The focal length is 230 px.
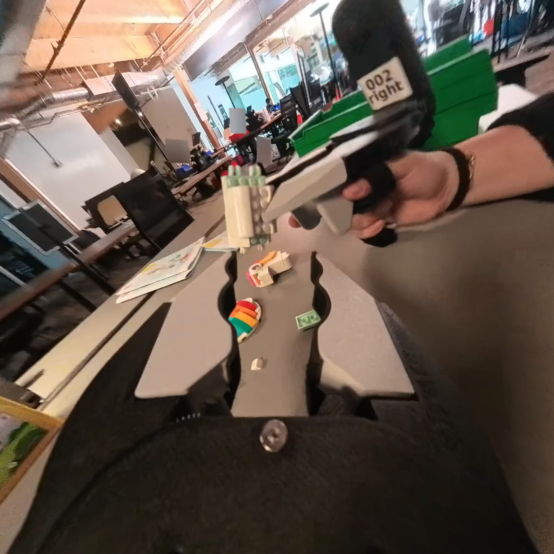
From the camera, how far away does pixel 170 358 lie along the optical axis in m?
0.071

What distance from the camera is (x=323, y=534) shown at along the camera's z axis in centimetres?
3.8

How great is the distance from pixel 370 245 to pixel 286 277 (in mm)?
102

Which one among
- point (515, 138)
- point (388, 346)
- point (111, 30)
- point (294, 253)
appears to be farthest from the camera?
point (111, 30)

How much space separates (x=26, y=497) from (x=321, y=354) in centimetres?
31.2

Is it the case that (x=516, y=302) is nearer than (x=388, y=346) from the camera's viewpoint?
No

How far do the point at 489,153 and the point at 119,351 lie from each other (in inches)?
11.92

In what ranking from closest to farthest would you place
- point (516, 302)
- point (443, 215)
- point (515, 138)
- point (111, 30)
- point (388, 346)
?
point (388, 346) → point (516, 302) → point (515, 138) → point (443, 215) → point (111, 30)

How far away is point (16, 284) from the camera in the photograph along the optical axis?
4413 mm

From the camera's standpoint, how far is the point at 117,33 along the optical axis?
4.653m

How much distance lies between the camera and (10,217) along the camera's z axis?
1468 mm

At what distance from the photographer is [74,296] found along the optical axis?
205.9 cm

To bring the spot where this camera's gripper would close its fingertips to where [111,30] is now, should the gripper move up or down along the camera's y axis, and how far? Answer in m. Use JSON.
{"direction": "up", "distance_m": 4.725}

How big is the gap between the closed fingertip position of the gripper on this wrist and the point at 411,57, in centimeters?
18.4

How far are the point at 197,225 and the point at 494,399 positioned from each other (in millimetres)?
677

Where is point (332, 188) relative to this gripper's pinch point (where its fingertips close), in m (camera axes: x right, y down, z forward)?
(0.038, -0.045, 0.007)

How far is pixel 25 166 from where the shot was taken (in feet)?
15.955

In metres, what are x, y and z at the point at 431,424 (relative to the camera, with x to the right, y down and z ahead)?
(0.037, 0.035, 0.056)

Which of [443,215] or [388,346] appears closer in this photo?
[388,346]

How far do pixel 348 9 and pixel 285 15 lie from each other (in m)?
7.040

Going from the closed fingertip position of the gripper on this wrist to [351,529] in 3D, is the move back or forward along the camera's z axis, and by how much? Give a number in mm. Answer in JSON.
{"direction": "back", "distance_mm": 113}

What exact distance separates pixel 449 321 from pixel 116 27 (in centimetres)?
720.9

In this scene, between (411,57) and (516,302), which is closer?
(516,302)

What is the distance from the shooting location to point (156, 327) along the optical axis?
0.081 m

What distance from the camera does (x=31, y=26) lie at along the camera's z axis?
2.392m

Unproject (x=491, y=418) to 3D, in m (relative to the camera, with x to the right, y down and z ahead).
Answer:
(0.107, 0.071, 0.116)

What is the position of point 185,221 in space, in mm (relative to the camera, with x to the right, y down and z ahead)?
(-871, -527, 2204)
